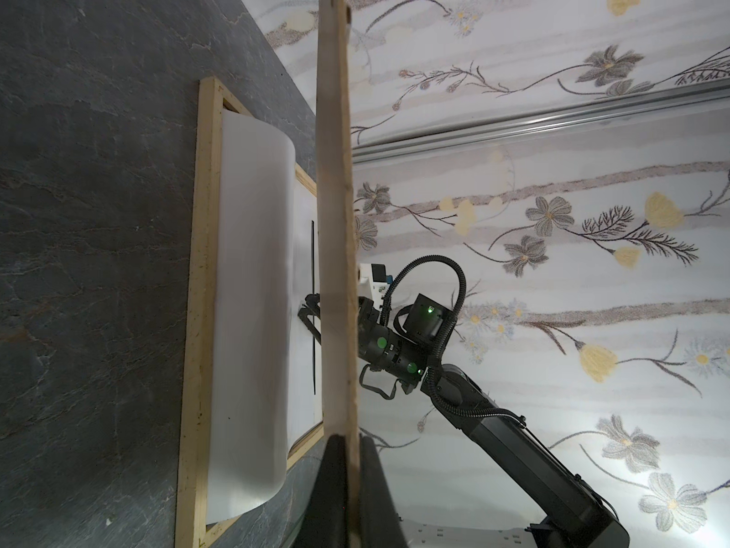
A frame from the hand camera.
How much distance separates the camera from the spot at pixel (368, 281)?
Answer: 48.4cm
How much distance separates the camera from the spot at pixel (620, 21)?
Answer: 54.4cm
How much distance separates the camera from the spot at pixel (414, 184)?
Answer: 84.1cm
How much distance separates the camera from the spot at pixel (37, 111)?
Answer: 18.3cm
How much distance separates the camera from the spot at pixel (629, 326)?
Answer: 69.6cm
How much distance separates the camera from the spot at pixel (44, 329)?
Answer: 18.1cm
